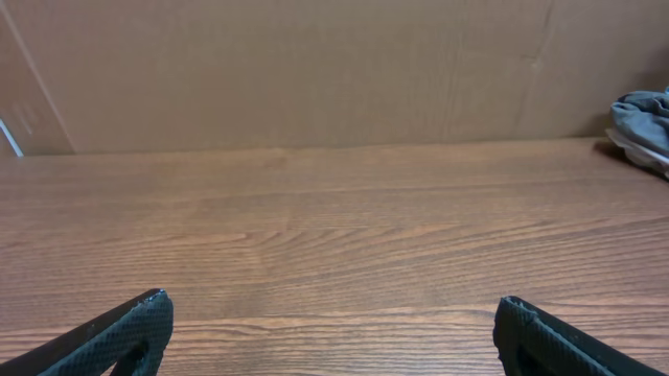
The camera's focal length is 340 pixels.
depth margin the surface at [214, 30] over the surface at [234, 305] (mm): 201
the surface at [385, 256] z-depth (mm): 365
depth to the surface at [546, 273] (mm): 339
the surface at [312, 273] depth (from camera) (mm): 344
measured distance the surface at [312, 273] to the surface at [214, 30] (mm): 398
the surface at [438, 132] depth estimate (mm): 626
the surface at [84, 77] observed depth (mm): 538
